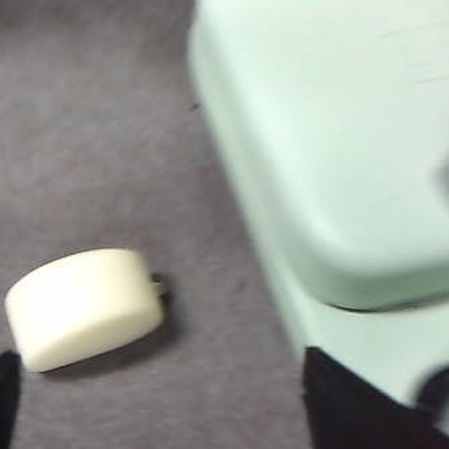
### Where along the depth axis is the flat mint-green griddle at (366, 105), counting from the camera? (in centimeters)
22.4 cm.

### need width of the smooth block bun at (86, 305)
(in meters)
0.044 m.

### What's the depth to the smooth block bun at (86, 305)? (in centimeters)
24.3 cm.

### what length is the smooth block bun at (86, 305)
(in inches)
2.6 in.

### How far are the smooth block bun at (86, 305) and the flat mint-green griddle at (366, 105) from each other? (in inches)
5.2 in.

